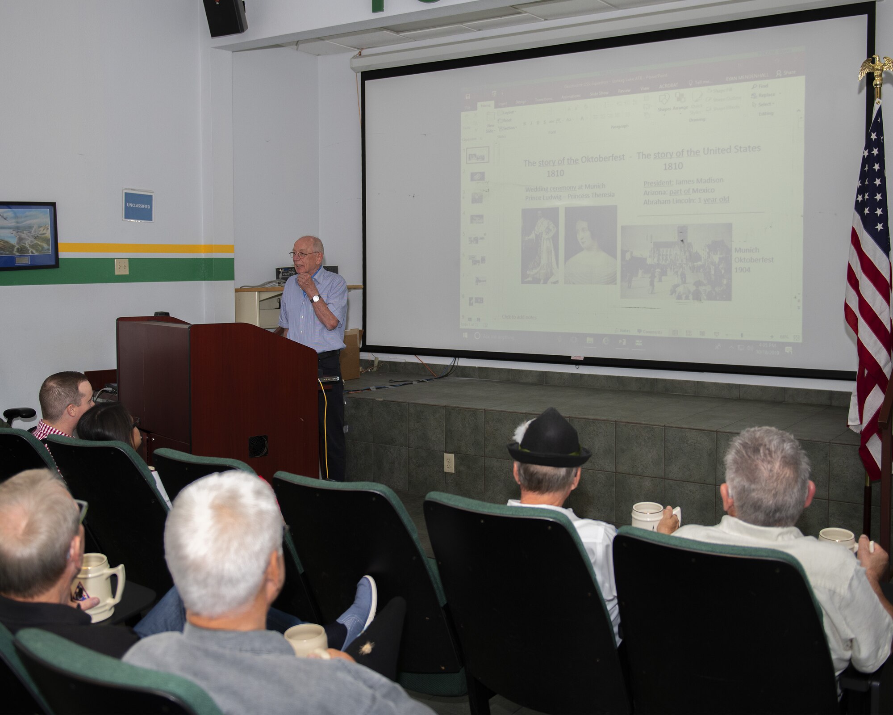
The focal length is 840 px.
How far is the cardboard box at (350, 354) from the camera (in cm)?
640.6
